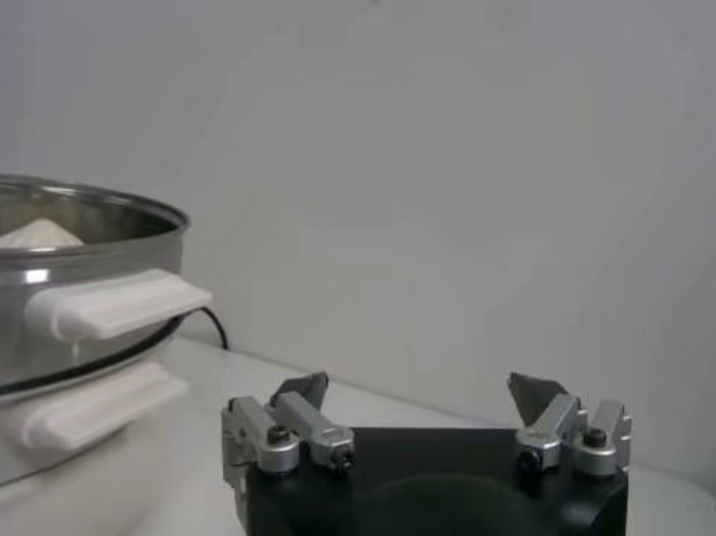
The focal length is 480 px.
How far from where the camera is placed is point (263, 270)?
0.642 metres

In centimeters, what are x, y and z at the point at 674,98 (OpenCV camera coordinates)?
(31.5, -16.9, 44.7)

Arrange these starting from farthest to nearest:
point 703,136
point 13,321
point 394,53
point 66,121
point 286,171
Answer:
1. point 66,121
2. point 286,171
3. point 394,53
4. point 703,136
5. point 13,321

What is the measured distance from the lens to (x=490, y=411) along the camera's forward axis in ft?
1.880

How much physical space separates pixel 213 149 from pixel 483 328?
1.362 feet

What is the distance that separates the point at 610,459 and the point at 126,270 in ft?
0.864

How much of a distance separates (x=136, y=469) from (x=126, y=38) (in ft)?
1.867

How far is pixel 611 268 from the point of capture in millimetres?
496

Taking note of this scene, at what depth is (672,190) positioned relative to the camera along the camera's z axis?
46.2 centimetres

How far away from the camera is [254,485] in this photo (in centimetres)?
13.8

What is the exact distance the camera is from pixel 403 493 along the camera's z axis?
0.129 metres

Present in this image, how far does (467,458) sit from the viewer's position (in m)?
0.147

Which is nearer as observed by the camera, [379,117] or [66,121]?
[379,117]

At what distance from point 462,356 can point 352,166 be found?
10.42 inches

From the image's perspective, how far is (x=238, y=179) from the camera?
2.085 ft

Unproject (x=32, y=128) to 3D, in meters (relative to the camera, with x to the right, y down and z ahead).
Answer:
(-0.479, -0.206, 0.745)

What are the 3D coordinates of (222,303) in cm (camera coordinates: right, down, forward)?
(-18.4, 4.9, 67.2)

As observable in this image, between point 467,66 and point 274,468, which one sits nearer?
point 274,468

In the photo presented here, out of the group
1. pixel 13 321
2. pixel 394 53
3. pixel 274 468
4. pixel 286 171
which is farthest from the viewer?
pixel 286 171

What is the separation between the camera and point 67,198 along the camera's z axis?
17.84 inches

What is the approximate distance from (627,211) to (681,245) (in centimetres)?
6.5

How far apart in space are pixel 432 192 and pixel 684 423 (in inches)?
15.10

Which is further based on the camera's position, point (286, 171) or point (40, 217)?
point (286, 171)
